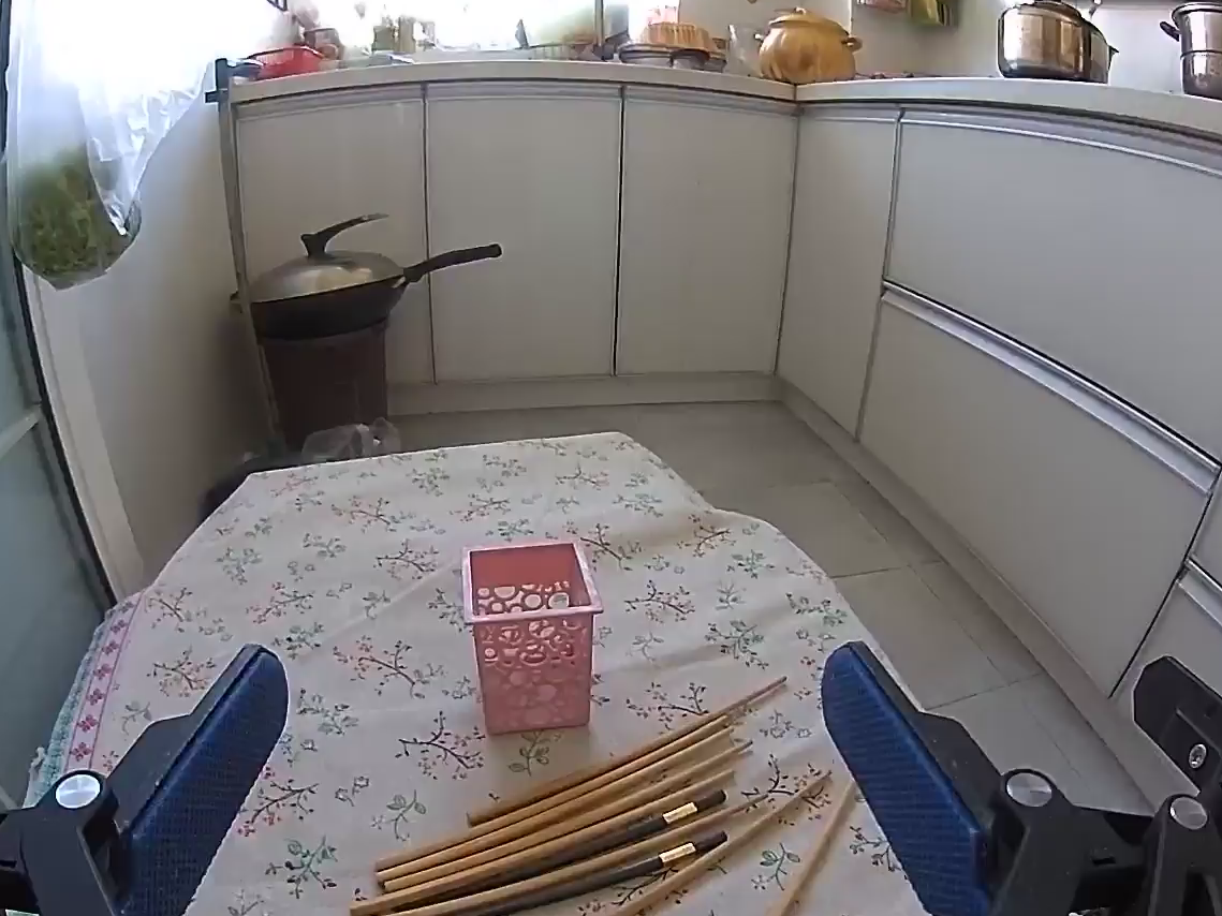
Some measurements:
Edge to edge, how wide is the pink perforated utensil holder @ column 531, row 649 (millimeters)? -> Approximately 69 mm.
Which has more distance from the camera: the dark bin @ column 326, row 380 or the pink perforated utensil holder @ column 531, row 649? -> I'd go with the dark bin.
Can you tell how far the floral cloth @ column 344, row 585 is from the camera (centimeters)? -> That's 52.5 cm.
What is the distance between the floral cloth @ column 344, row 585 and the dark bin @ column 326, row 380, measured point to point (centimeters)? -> I'd say 67.9 cm.
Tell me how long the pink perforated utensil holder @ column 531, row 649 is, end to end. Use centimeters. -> Probably 12.1 cm.
